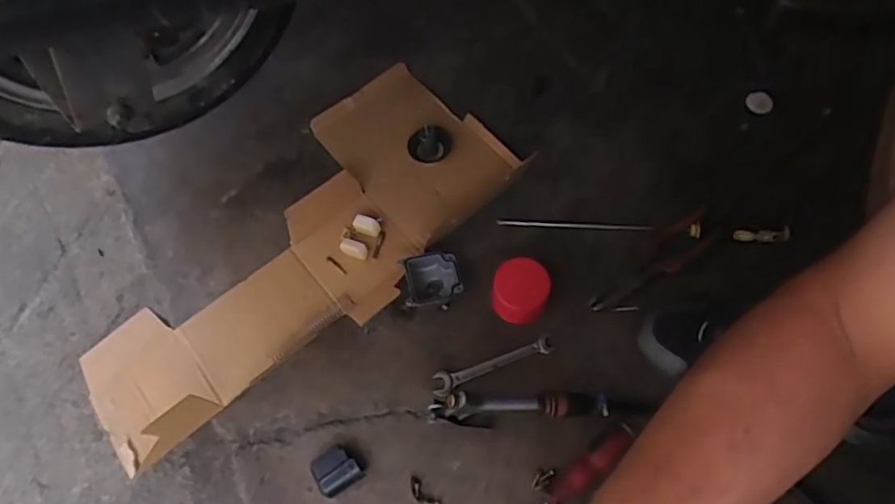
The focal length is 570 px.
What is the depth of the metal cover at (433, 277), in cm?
68.2
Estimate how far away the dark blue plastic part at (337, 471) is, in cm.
60.0
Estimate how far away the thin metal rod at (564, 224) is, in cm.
72.7
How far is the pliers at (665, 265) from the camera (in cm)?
68.3
